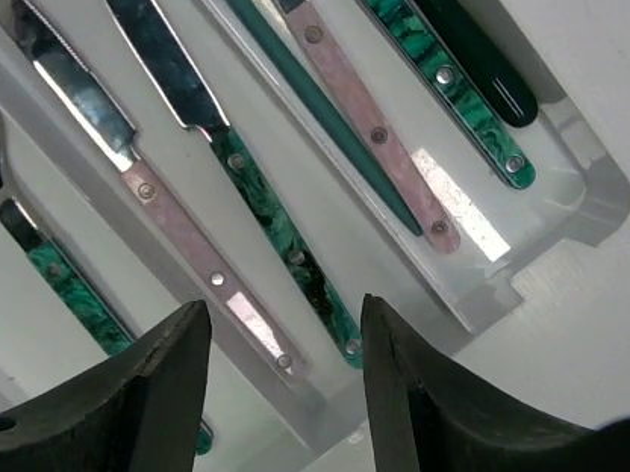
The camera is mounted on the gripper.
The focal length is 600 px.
**Question:** Need the camera-distance difference: the point at 594,94 minus the point at 396,392. Answer in a sentence.
**Answer:** From the viewpoint, the point at 594,94 is farther than the point at 396,392 by approximately 6.2in.

**Question:** Which is nearest the camera out of the point at 230,218 and the point at 194,341? Answer in a sentence.
**Answer:** Of the point at 230,218 and the point at 194,341, the lower depth value goes to the point at 194,341.

**Question:** If I'm looking through this camera, how far away is the point at 480,229? Answer in a sentence.
**Answer:** The camera sees the point at 480,229 at a depth of 10.0in.

**Question:** Let me know the depth of the point at 615,100. Tell me briefly.
**Answer:** The point at 615,100 appears at a camera distance of 9.7in.

**Question:** Tell me the distance between the camera and the point at 450,64. Tell me briefly.
**Answer:** The camera is separated from the point at 450,64 by 9.1in.

